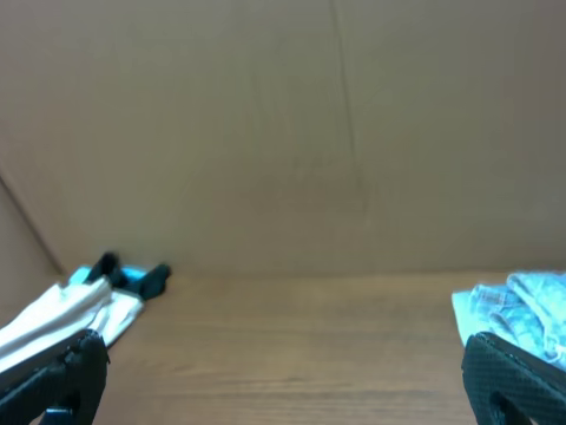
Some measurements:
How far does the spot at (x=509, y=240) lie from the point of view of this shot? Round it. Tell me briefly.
Looking through the camera, the spot at (x=509, y=240) is about 60 centimeters away.
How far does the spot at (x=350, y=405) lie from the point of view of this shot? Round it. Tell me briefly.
Looking through the camera, the spot at (x=350, y=405) is about 46 centimeters away.
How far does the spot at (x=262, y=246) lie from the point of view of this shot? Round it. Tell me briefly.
Looking through the camera, the spot at (x=262, y=246) is about 76 centimeters away.
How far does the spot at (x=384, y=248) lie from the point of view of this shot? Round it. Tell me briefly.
Looking through the camera, the spot at (x=384, y=248) is about 67 centimeters away.
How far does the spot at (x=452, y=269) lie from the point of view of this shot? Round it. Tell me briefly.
Looking through the camera, the spot at (x=452, y=269) is about 65 centimeters away.
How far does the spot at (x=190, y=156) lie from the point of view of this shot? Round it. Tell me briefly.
Looking through the camera, the spot at (x=190, y=156) is about 71 centimeters away.
